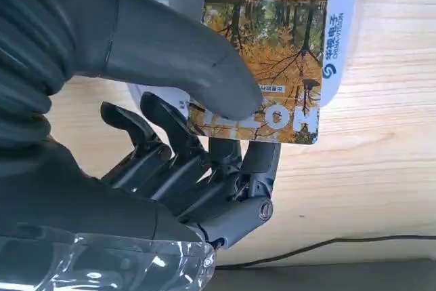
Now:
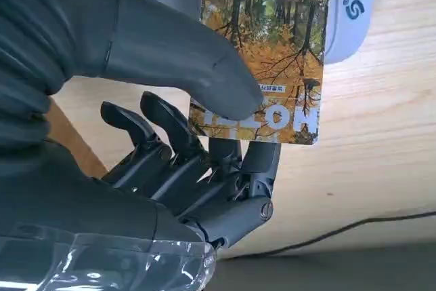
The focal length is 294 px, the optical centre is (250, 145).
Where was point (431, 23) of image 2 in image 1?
[397, 79]
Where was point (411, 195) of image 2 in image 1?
[376, 219]
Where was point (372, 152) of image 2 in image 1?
[342, 181]
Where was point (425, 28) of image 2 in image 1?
[392, 83]
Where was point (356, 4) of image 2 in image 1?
[329, 67]
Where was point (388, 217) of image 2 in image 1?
[354, 237]
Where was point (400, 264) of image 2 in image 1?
[363, 281]
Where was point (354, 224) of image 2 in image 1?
[323, 242]
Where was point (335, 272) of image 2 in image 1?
[303, 286]
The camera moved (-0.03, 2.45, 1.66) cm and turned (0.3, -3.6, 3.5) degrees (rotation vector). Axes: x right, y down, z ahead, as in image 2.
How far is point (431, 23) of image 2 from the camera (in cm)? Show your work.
In image 1: (397, 79)
Lens distortion: small
With the camera's turn undone = (397, 79) rotated by (-0.3, 3.6, -3.5) degrees = (416, 69)
Shift in y = 69 - 23 = 46 px
Pixels from centre = 69 - 145 = -76 px
Depth = (focal length * move down - pixels from centre * move ahead) / shift = (294 * 2.45 - (-76) * 1.66) / 46 = (720.3 - (-126.16)) / 46 = 846.46 / 46 = 18.4 cm
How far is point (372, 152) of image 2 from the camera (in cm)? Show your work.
In image 1: (342, 181)
Lens distortion: small
With the camera's turn undone = (342, 181) rotated by (-0.3, 3.6, -3.5) degrees = (365, 177)
Shift in y = 177 - 152 = 25 px
Pixels from centre = 177 - 145 = 32 px
Depth = (focal length * move down - pixels from centre * move ahead) / shift = (294 * 2.45 - 32 * 1.66) / 25 = (720.3 - 53.12) / 25 = 667.18 / 25 = 26.7 cm
